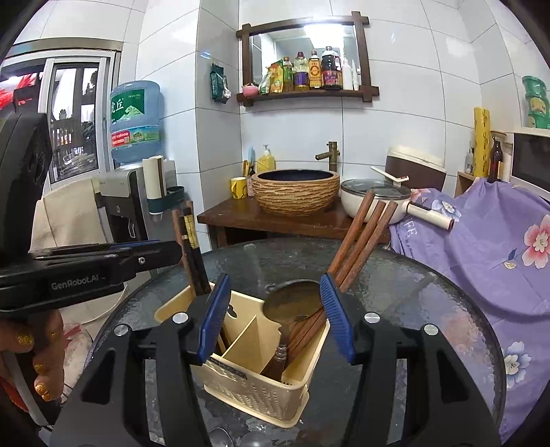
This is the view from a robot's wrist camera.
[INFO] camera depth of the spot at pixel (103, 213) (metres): 0.842
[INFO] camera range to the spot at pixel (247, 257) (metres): 0.565
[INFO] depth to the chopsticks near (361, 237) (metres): 0.142
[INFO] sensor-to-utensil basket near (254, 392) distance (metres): 0.130
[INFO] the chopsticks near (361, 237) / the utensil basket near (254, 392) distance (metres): 0.150
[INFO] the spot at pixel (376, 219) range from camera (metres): 0.138
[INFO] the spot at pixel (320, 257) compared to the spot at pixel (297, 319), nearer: spot at pixel (297, 319)
